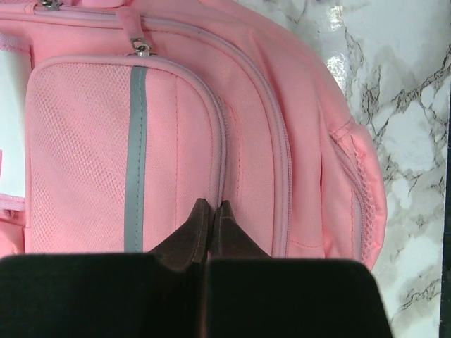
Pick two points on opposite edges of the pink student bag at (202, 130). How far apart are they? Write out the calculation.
True size: about 20.8 cm
Opposite edges: (25, 124), (370, 136)
Apparent size = sqrt((370 - 25)^2 + (136 - 124)^2) = 345 px
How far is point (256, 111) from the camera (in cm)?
15.7
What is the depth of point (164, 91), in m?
0.148
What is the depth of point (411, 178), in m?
0.232
